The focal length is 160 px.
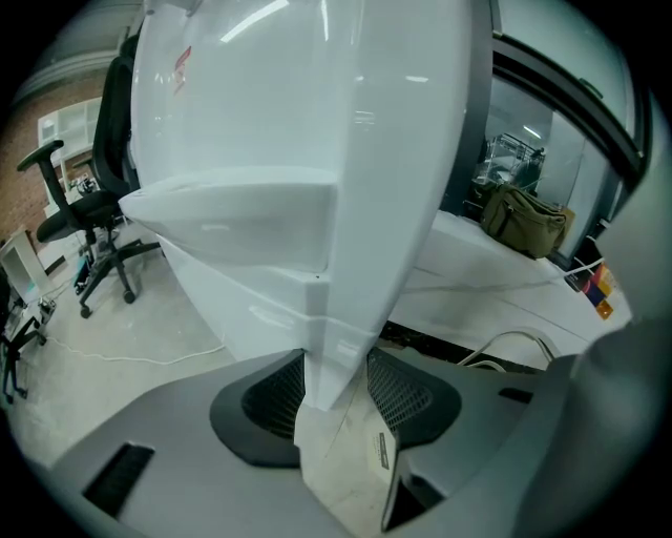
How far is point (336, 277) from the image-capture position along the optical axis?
69 millimetres

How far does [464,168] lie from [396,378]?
579mm

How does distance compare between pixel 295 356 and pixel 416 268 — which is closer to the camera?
pixel 295 356

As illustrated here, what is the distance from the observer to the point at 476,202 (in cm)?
40.7

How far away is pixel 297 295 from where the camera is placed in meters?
0.08

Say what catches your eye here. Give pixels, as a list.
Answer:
- bag (524, 220)

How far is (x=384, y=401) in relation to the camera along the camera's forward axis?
0.258 feet

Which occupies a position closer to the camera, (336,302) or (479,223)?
(336,302)

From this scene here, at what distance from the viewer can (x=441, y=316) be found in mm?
370

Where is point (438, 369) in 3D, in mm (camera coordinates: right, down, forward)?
(51, 49, 62)

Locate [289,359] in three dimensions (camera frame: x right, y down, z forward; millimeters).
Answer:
(-28, 54, 85)

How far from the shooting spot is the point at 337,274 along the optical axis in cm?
6.7

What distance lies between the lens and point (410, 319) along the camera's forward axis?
0.41 metres

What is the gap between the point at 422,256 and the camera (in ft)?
1.05

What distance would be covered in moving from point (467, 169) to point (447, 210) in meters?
0.14

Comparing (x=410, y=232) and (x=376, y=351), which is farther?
(x=376, y=351)

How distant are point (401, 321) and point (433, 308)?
0.10 meters

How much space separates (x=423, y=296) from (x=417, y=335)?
150 millimetres
